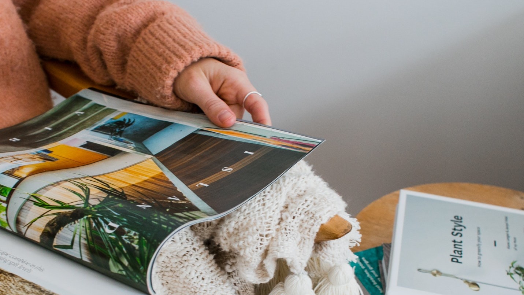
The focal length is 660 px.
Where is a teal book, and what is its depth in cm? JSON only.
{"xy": [372, 283], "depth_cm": 66.0}
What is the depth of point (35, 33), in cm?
76.8
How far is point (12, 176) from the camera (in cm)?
52.1
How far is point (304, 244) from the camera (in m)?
0.502
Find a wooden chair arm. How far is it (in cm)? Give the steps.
Pixel: (80, 80)
Edge pixels: (41, 62), (343, 235)
Size in pixels = sqrt((343 - 41)^2 + (235 - 62)^2) = 348 px
Actual size: about 40.3 cm
Depth = focal length * actual size / size in pixels = 660 * 40.3 / 348 = 76.4 cm
